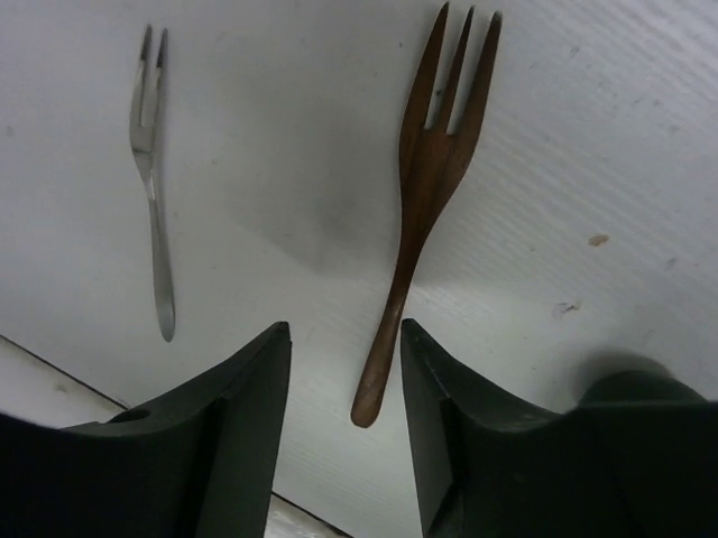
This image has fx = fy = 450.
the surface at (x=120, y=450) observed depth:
4.4 cm
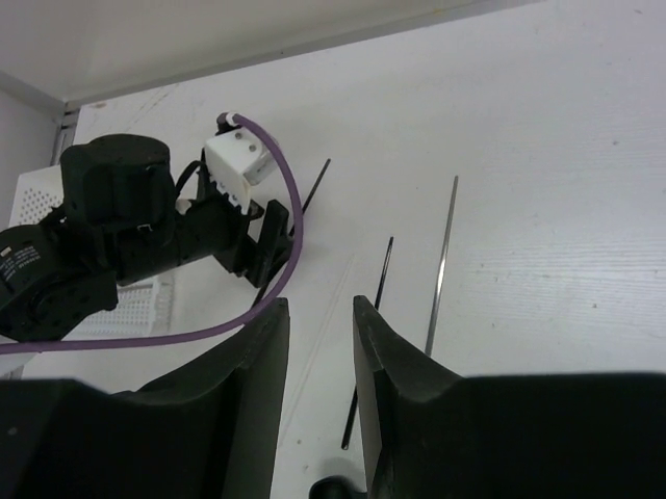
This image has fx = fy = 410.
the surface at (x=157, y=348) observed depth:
55.8 cm
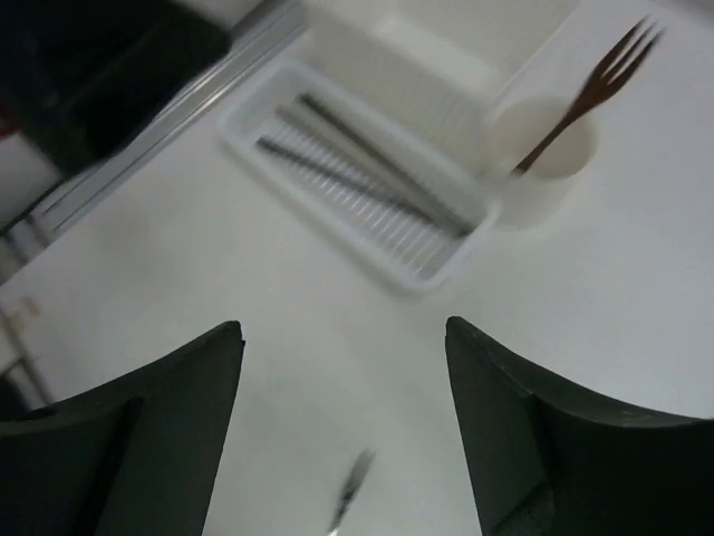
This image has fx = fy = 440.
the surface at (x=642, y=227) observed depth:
36.7 cm
